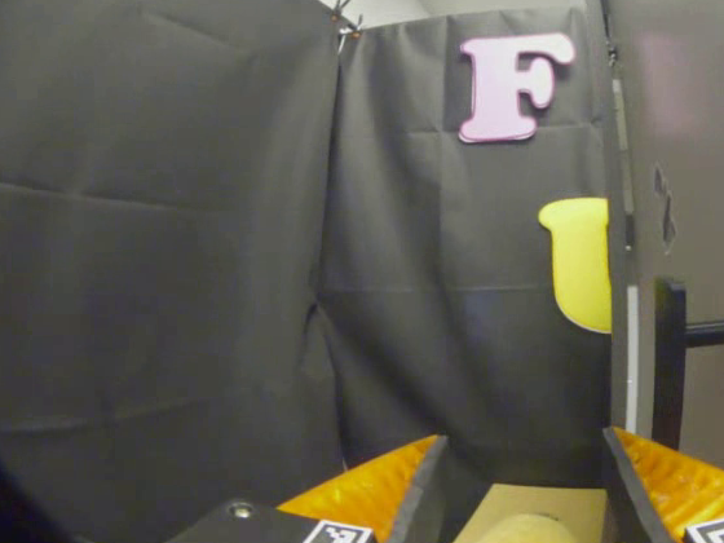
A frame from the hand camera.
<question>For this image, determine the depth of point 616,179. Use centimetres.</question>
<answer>28.4 cm</answer>
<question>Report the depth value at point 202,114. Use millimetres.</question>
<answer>737 mm</answer>
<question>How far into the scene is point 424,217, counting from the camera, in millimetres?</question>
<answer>911 mm</answer>
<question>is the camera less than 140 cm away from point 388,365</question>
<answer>yep</answer>
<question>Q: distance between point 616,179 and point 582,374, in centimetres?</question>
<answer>62.3 cm</answer>
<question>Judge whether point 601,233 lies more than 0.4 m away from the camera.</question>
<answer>yep</answer>
